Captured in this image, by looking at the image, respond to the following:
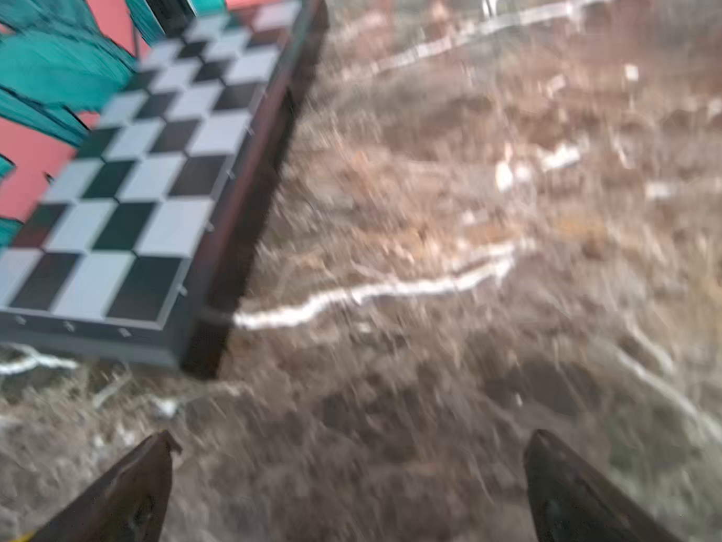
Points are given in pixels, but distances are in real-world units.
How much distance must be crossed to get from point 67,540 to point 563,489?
9.9 cm

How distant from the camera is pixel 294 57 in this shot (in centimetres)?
22.5

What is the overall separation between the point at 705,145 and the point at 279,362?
216 mm

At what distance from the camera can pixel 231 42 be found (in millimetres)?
248

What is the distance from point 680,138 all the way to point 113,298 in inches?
10.73

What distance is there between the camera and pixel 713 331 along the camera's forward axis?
133 mm

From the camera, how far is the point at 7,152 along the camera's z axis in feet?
0.768

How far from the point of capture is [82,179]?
0.660ft

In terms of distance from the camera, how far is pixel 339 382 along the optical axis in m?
0.148

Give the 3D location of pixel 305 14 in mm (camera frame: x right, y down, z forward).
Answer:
(-41, -177, 247)

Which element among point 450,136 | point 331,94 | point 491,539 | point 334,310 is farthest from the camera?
point 331,94

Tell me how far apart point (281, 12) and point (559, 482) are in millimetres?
305

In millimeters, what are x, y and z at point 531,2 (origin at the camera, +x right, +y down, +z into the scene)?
(122, -181, 249)

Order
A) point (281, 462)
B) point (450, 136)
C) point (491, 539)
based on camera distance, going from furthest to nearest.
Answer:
point (450, 136) > point (281, 462) > point (491, 539)

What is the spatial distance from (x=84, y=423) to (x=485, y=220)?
0.676ft

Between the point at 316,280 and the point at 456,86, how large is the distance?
14.8 cm

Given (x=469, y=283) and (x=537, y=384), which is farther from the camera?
(x=469, y=283)

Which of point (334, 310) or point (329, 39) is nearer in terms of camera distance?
point (334, 310)

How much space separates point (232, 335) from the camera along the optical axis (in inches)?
6.58

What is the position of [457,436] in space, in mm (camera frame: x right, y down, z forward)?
(34, 54, 132)

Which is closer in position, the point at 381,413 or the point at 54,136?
the point at 381,413

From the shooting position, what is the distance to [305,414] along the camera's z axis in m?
0.144

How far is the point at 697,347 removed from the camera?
0.431 feet
